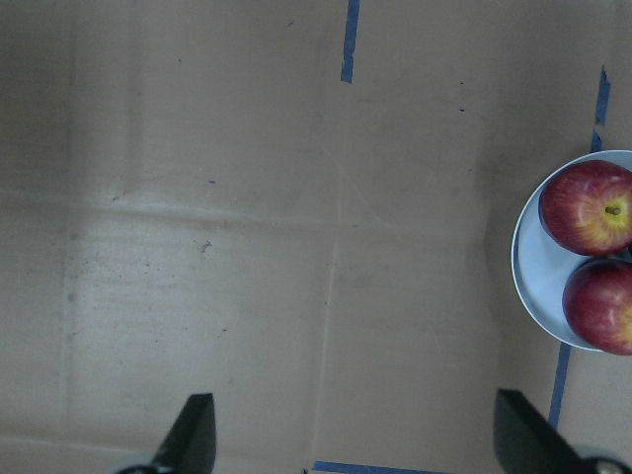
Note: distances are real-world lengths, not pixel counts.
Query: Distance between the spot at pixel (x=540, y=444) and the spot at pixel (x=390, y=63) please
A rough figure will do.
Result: 0.36 m
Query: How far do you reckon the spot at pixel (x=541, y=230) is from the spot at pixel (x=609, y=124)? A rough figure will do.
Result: 0.11 m
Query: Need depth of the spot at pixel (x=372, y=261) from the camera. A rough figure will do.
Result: 0.43 m
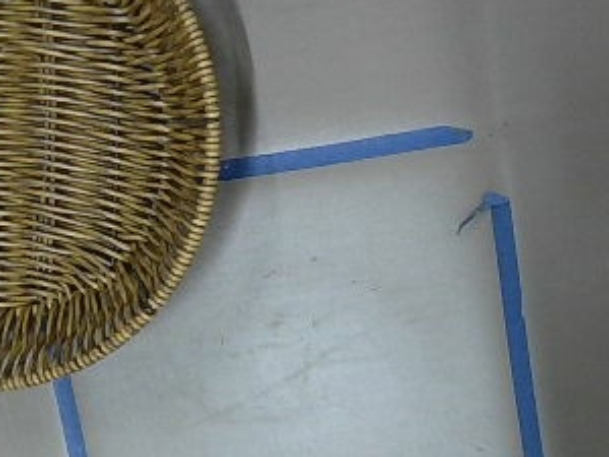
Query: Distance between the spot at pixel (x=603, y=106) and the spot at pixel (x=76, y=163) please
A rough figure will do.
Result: 0.26 m
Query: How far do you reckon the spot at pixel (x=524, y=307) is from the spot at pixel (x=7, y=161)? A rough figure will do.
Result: 0.27 m
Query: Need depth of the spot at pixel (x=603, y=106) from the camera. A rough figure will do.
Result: 0.44 m
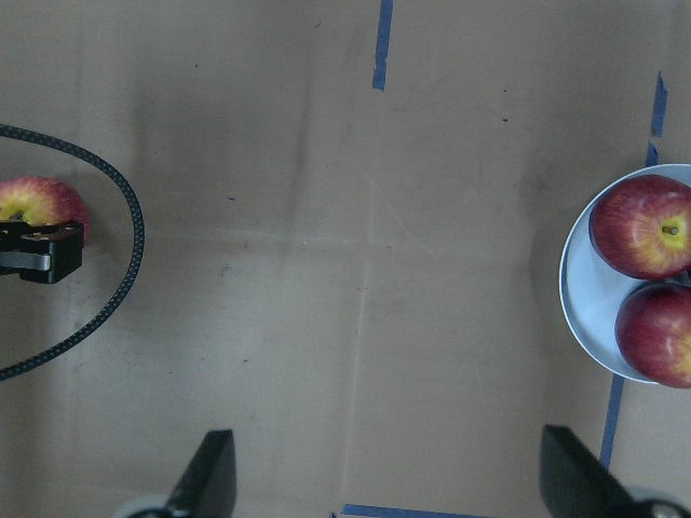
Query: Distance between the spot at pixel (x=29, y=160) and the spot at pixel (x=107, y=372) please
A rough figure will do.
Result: 0.19 m
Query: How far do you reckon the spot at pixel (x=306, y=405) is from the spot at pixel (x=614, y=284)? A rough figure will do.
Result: 0.29 m
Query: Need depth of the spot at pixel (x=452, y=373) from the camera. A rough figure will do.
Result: 0.44 m
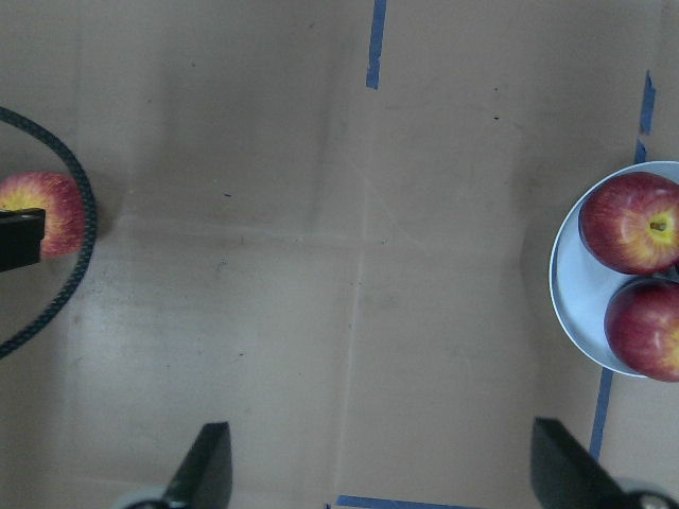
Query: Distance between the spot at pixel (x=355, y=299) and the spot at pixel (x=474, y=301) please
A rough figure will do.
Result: 0.10 m
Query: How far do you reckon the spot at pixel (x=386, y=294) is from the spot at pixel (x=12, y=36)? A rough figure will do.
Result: 0.39 m
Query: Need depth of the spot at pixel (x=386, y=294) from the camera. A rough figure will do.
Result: 0.43 m
